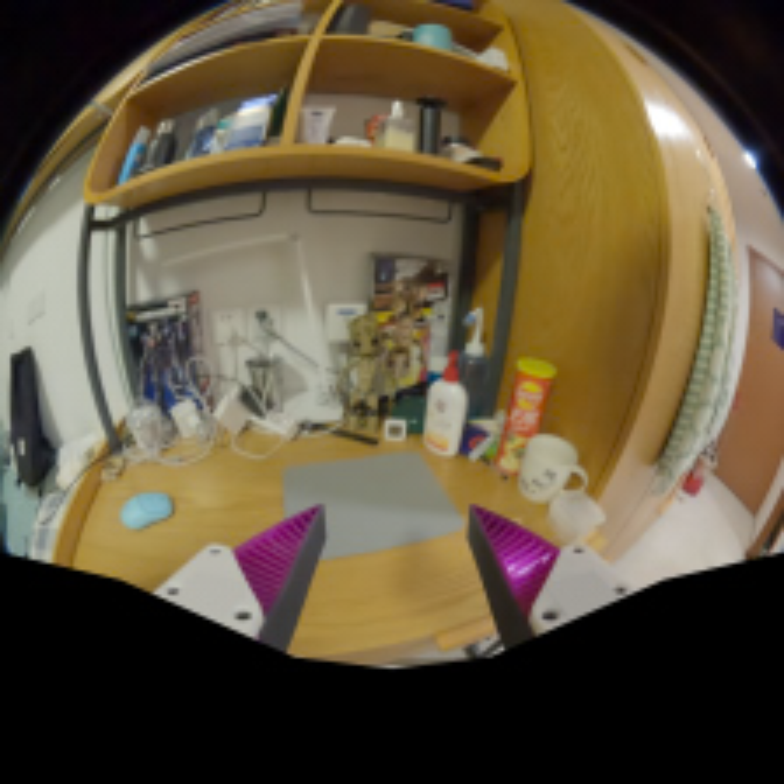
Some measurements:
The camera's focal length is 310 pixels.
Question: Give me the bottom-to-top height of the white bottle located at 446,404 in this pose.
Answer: About 16.4 cm

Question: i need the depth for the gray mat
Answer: About 46.9 cm

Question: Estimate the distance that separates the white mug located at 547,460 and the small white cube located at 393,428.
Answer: About 31.6 cm

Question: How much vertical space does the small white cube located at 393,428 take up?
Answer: About 4.0 cm

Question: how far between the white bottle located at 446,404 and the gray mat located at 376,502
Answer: About 21.0 cm

